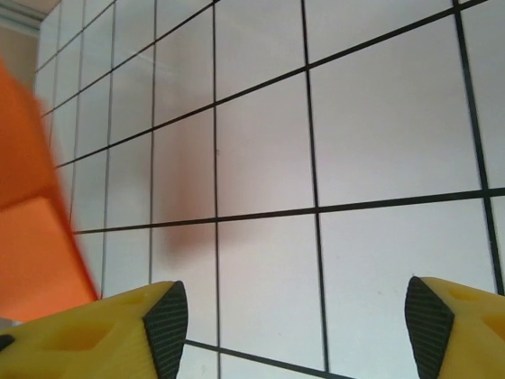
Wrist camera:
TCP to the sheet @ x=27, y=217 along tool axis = 9 centimeters
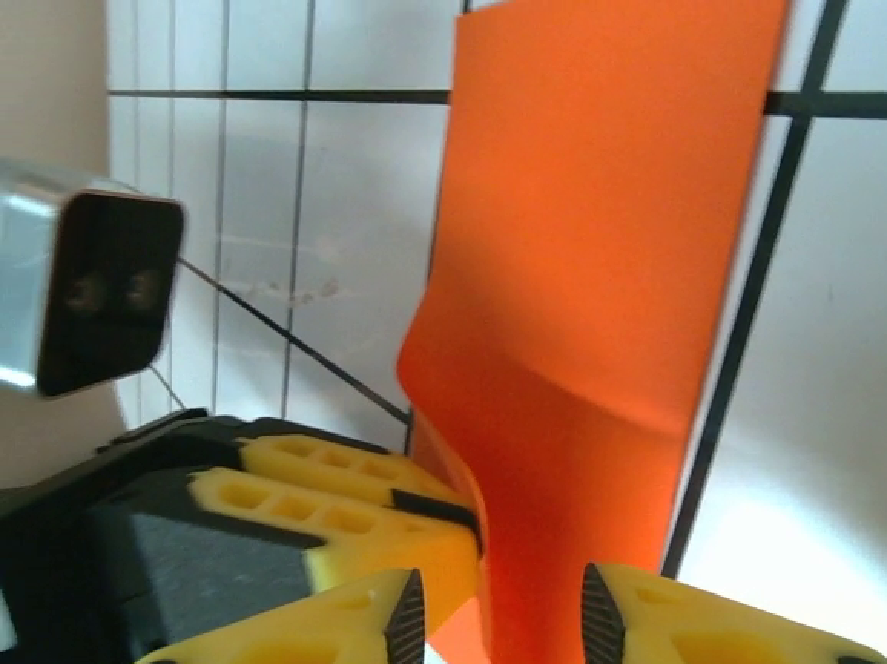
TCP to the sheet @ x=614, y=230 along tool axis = 6 centimeters
